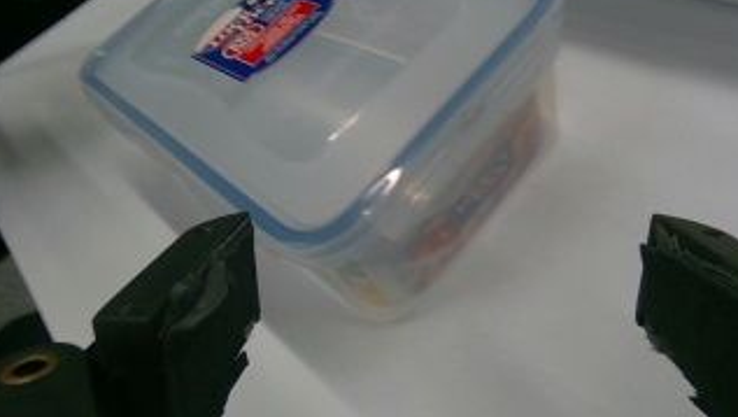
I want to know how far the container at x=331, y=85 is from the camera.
16.6 cm
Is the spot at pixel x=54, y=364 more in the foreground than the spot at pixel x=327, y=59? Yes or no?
Yes
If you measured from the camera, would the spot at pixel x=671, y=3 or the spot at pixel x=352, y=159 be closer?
The spot at pixel x=352, y=159
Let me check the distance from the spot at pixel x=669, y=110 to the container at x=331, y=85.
13.5 cm
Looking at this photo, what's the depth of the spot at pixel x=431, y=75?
15.3 cm
